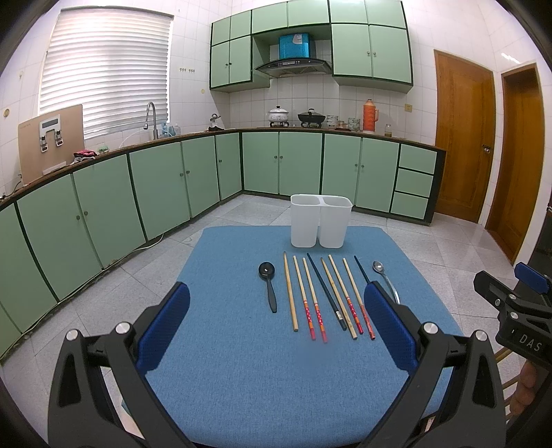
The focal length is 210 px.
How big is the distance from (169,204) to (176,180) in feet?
0.660

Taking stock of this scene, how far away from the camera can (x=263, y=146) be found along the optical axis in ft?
7.088

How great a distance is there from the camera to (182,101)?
1906mm

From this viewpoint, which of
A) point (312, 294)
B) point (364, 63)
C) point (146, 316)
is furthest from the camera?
point (364, 63)

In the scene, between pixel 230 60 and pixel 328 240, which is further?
pixel 230 60

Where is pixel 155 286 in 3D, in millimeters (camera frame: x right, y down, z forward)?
(-723, 356, 1068)

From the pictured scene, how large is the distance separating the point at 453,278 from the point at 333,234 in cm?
125.6

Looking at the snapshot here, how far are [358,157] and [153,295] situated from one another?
195.0 centimetres

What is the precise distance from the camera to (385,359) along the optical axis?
249mm

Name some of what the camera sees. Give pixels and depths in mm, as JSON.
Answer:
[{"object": "metal spoon", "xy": [381, 272], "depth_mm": 441}, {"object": "blue table", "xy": [242, 372], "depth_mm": 248}, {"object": "black spoon", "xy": [268, 281], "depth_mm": 428}, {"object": "white two-compartment holder", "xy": [321, 226], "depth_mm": 527}]

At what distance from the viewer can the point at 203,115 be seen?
225.8 cm

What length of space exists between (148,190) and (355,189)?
1.803 metres

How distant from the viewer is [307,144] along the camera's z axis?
6.408 feet

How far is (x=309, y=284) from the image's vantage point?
1.377 ft

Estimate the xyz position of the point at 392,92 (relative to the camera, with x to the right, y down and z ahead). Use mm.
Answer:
(1280, -1494, 1769)

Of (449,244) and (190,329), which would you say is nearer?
(190,329)

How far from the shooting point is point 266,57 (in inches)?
80.46

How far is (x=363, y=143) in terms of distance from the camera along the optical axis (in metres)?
1.720
